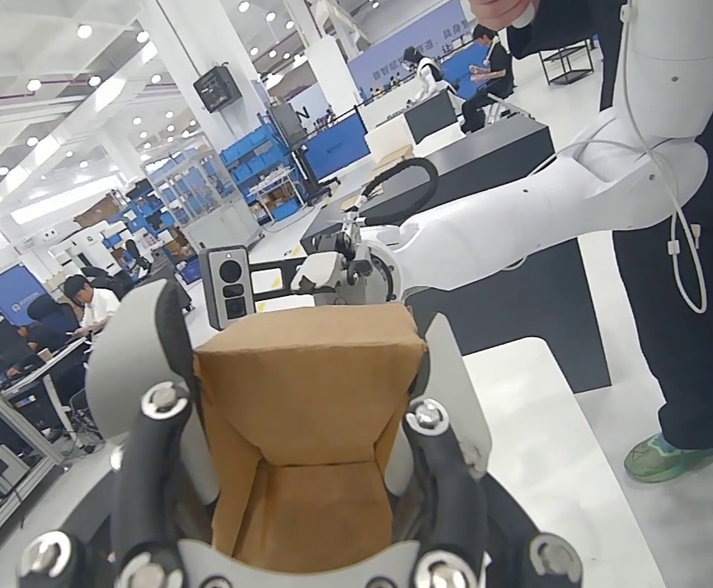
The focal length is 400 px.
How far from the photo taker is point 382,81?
21.489ft

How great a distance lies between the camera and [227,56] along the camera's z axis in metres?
4.883

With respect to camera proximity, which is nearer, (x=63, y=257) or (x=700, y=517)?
(x=700, y=517)

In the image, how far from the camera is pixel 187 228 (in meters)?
5.286

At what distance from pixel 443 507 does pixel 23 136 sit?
8474mm

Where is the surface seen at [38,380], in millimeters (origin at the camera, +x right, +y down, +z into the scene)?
(-2297, 617, 2500)

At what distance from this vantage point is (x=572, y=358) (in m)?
1.388

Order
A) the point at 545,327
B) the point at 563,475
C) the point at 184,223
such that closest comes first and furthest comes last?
the point at 563,475, the point at 545,327, the point at 184,223

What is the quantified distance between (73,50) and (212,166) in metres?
2.882

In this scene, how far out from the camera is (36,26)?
477.0 centimetres

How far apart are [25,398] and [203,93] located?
418.0 cm

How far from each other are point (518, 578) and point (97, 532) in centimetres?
7.6

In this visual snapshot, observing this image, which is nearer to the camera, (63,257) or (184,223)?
(63,257)

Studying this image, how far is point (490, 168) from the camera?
1087 millimetres

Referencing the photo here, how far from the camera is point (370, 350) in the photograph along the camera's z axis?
0.106m

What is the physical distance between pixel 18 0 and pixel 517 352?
6.484 metres

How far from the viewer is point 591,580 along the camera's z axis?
1.291 ft

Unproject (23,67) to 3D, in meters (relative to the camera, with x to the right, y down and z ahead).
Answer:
(-4.692, -3.265, 4.985)

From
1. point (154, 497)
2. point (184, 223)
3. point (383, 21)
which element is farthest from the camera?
point (383, 21)

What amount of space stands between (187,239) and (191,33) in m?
2.540

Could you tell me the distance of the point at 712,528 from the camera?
94.2cm

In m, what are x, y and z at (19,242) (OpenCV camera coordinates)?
(-5.287, -0.855, 5.500)

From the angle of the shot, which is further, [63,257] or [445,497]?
[63,257]
